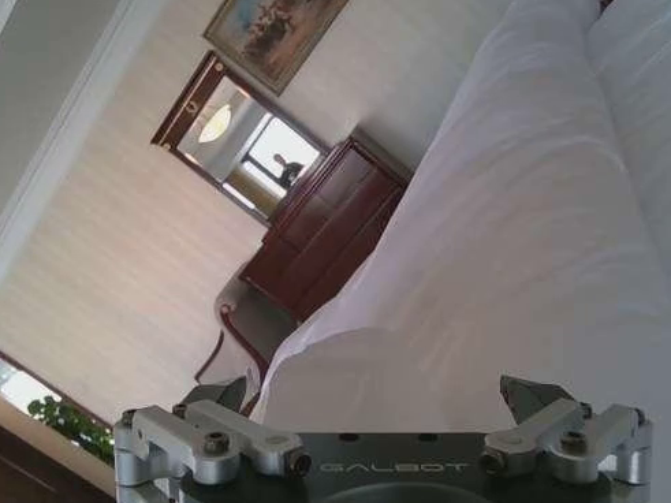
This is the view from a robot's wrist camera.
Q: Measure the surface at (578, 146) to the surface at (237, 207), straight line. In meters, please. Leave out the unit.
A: 3.23
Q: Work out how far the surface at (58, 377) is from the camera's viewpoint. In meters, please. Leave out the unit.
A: 4.40
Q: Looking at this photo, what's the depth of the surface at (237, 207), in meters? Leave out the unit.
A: 3.73
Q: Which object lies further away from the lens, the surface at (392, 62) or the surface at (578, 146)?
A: surface at (392, 62)
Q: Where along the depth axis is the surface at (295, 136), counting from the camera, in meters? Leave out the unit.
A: 3.50
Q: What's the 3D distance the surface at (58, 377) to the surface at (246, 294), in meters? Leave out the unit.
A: 2.12
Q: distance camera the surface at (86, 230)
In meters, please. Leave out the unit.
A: 3.92
